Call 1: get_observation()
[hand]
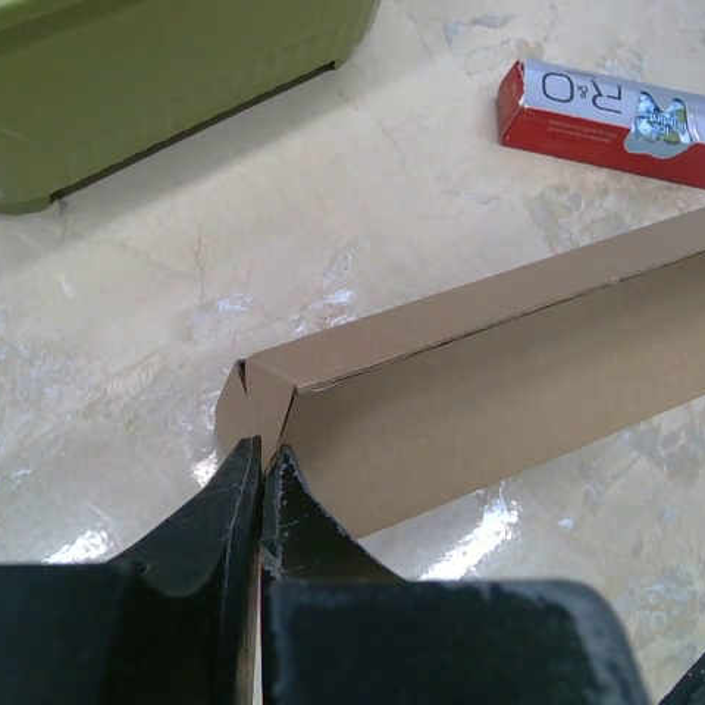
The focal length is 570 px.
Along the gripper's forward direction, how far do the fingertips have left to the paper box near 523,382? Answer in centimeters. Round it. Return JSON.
{"answer_cm": 4}
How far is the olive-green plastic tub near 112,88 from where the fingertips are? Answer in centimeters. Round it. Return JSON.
{"answer_cm": 24}
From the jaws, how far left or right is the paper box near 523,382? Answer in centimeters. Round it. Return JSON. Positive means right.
{"right_cm": 8}
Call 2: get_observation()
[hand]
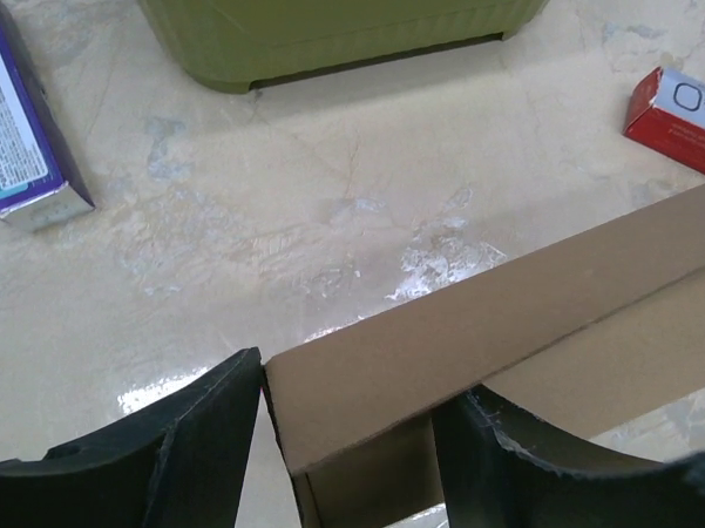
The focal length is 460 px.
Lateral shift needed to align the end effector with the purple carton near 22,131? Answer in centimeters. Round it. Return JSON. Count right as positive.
{"right_cm": -22}
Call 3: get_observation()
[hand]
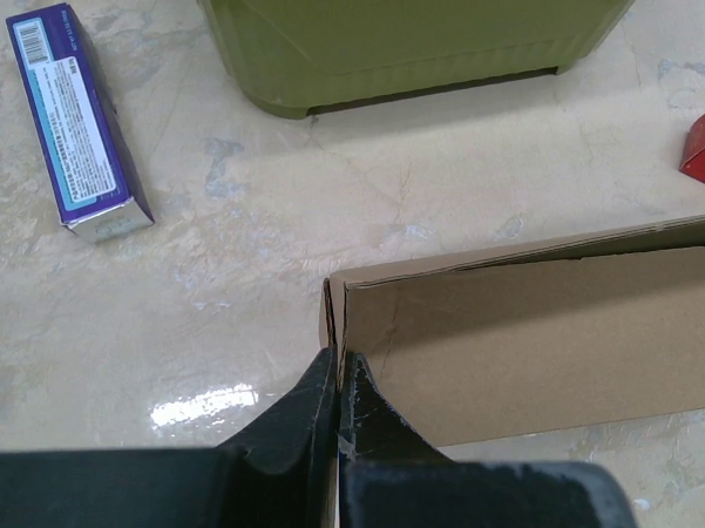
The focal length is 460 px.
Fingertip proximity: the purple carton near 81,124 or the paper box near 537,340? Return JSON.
{"answer": "paper box"}
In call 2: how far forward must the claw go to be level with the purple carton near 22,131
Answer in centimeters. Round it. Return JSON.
{"answer_cm": 20}
